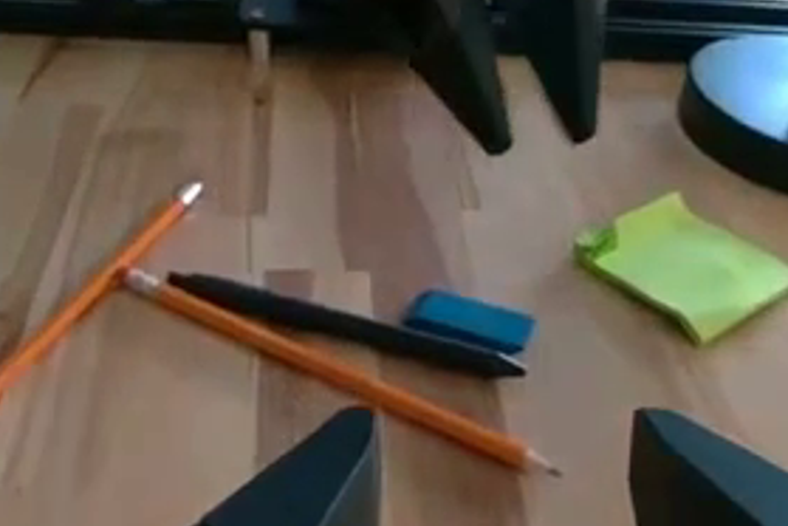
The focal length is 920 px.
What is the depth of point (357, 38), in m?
0.56
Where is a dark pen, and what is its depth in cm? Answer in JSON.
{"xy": [286, 312], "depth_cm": 35.8}
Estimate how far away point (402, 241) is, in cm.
41.1
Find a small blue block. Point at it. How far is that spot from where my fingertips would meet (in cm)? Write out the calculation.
Where the fingertips would meet: at (522, 442), depth: about 10.9 cm
Small blue block: at (487, 326), depth: about 36.0 cm
Ahead = object depth - fingertip depth = 36.0 - 10.9 = 25.1 cm
Right of the fingertips: about 1.1 cm
Down from the fingertips: about -0.3 cm
Distance = sqrt(ahead^2 + right^2 + down^2) = sqrt(25.1^2 + 1.1^2 + (-0.3)^2) = 25.1 cm
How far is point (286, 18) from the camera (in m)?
0.54
